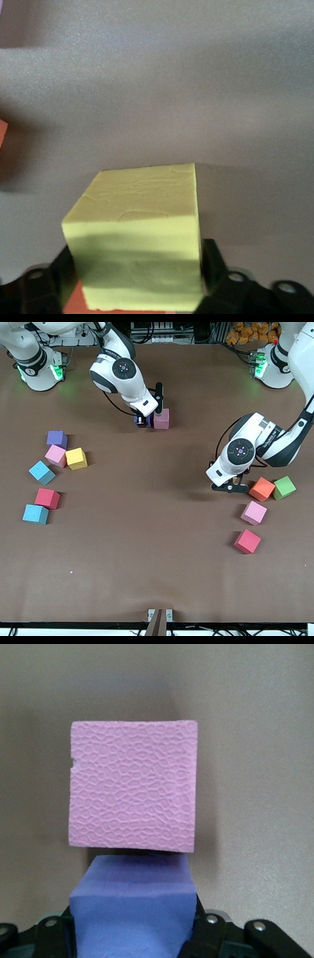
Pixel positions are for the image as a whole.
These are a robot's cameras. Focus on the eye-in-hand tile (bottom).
### Which of point column 293, row 710 and the purple block @ column 133, row 909 is at the greater distance from the camera?
Point column 293, row 710 lies farther out.

### Camera-to-pink block @ column 133, row 785 range?
The depth is 0.118m.

### Now find how far point column 193, row 821 is from the purple block @ column 133, row 909.
Somewhere around 0.050m.

### Please report the distance between the lens and point column 233, row 805.
I'd say 0.173m.

### Which is farther from the spot the photo was taken from, point column 309, row 780 or point column 169, row 943?
That's point column 309, row 780.

### Report the depth value at point column 231, row 674.
0.173m.

